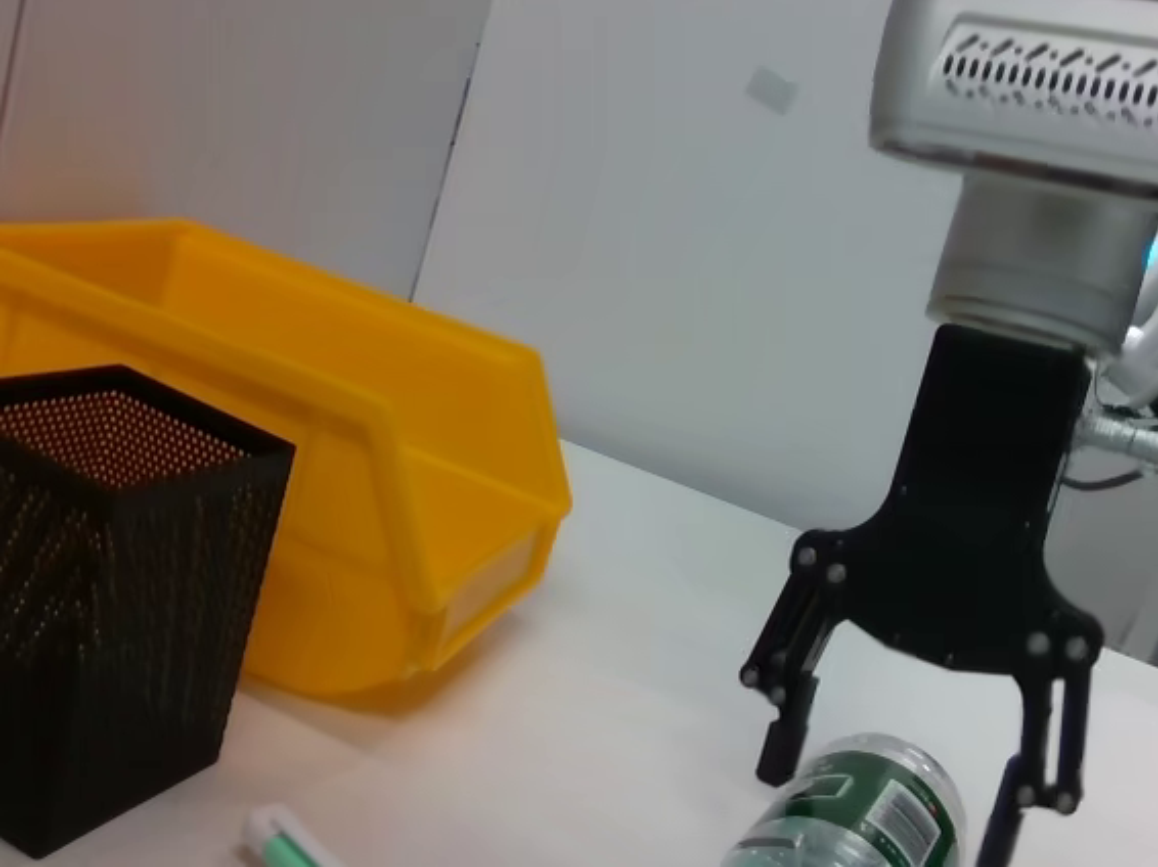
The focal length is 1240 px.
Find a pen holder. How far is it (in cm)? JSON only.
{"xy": [138, 493], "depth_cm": 32.0}
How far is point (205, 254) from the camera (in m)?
0.562
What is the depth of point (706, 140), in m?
0.816
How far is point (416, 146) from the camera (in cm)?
80.0
